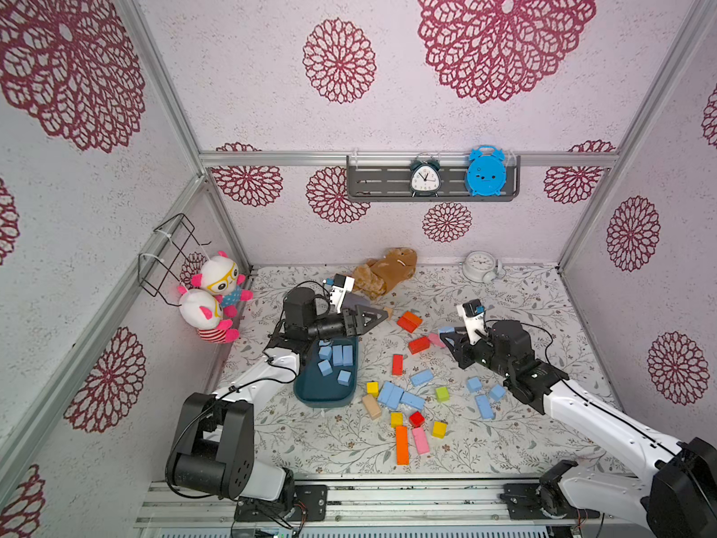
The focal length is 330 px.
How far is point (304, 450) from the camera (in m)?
0.833
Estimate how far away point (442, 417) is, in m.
0.885
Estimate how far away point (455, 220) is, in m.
1.150
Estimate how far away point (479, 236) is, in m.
1.195
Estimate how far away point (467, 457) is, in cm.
82.3
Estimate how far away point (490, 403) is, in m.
0.908
